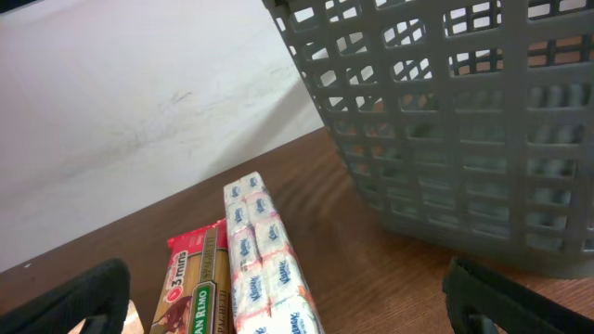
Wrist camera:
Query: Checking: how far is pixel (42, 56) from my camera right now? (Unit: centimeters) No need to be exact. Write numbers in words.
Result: Forty-eight centimetres.
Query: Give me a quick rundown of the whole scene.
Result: A grey plastic basket with a grid of holes sits on a brown wooden surface at the right. Left of it are a long white packet with blue printing and a red and yellow package, with part of a pale object at the bottom edge. A plain white wall is behind, and two dark gripper fingers show at the lower corners.
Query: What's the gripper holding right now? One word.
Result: Nothing
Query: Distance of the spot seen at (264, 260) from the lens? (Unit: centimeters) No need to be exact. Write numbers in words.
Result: Twenty-six centimetres.
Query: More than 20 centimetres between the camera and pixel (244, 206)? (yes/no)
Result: Yes.
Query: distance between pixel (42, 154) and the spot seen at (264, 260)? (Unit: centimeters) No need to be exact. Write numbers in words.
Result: Fifty-two centimetres.
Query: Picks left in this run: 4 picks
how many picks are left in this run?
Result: There are 4 picks left.
